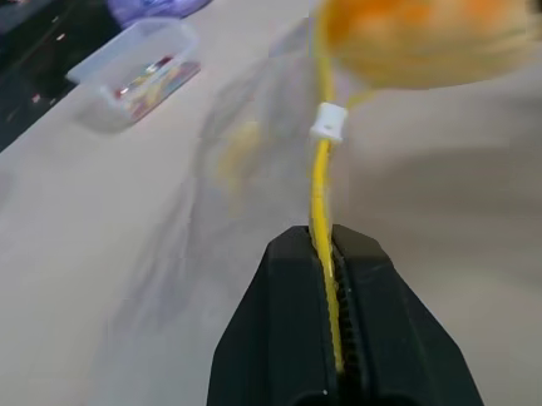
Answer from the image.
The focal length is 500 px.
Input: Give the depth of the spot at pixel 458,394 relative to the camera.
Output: 0.060 m, roughly.
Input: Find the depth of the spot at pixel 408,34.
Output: About 0.134 m.
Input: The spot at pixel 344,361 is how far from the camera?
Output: The camera is 0.067 m from the spot at pixel 344,361.
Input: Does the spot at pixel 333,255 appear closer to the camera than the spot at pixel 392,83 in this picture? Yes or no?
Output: yes
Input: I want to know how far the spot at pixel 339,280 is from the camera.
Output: Around 0.076 m.
